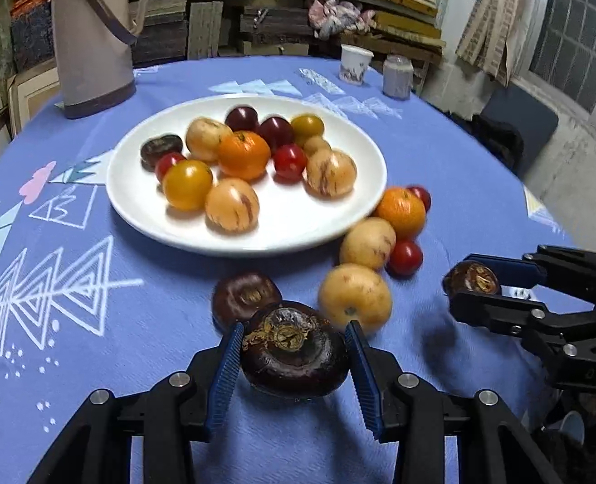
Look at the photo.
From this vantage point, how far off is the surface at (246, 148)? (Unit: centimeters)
21.8 centimeters.
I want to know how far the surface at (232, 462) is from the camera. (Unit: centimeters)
10.5 centimeters.
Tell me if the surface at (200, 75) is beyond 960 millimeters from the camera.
No.
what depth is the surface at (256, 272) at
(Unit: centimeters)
16.7 centimeters.
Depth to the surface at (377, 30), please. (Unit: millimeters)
1153 millimeters.
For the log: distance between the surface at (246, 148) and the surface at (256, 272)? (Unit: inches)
4.3 inches.
